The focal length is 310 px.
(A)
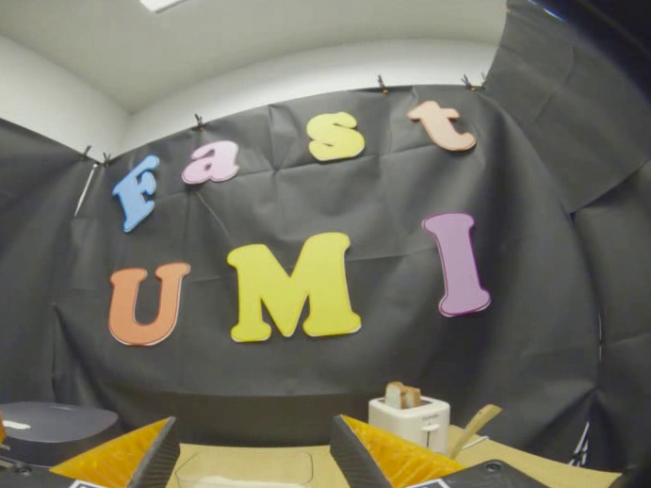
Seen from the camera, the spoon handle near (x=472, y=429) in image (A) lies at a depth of 13.0 inches.
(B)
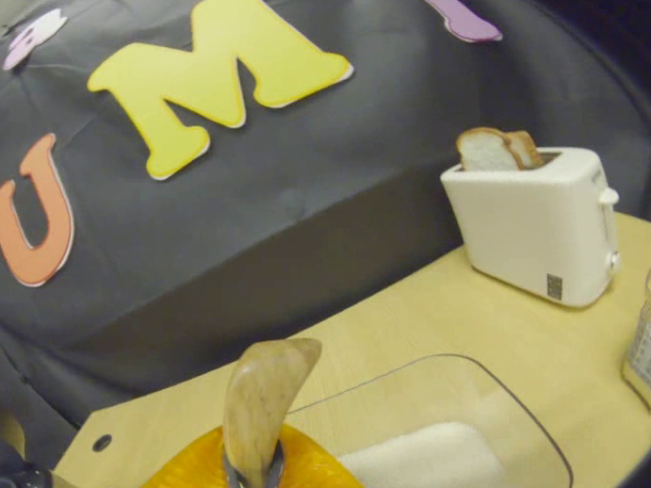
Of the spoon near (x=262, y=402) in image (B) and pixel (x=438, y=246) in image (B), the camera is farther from pixel (x=438, y=246) in image (B).
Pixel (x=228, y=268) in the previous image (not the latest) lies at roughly 34.8 inches from the camera.
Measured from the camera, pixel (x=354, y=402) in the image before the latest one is 27.2 inches away.
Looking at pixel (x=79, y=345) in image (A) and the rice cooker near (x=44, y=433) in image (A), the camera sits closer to the rice cooker near (x=44, y=433) in image (A).
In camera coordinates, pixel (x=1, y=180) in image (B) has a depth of 15.8 inches.
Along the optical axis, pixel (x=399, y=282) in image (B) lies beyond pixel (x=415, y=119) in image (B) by 4.4 inches.
